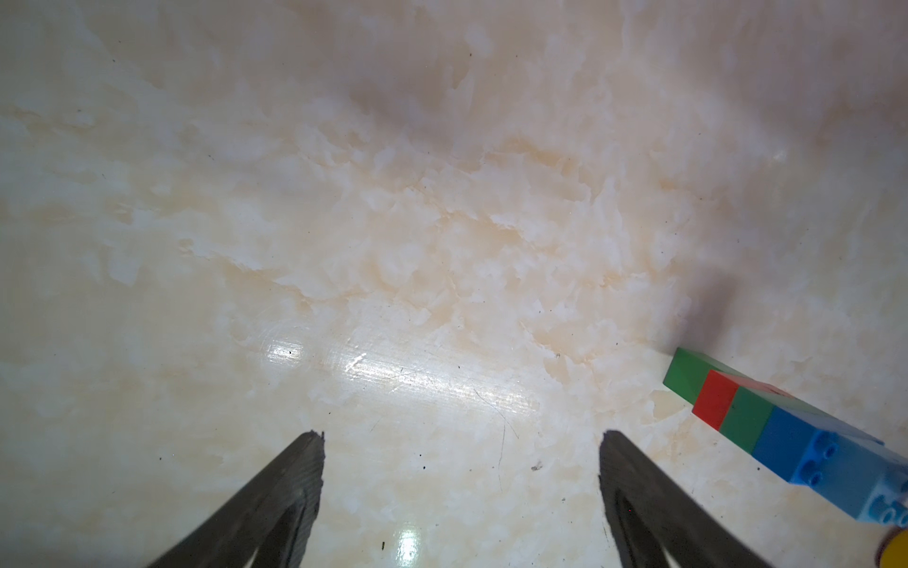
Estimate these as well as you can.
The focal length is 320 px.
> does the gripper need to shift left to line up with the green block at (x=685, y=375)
No
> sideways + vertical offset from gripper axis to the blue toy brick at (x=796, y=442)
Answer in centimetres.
18.0 cm right; 6.1 cm down
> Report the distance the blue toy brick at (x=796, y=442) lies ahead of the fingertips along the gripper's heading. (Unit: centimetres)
Roughly 4.9 cm
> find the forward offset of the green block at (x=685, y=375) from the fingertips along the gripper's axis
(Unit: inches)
Roughly 4.7 in
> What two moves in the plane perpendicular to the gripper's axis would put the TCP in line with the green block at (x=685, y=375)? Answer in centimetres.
17.5 cm right; 8.4 cm down
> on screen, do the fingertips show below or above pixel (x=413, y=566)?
Above
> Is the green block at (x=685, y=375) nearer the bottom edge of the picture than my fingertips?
No
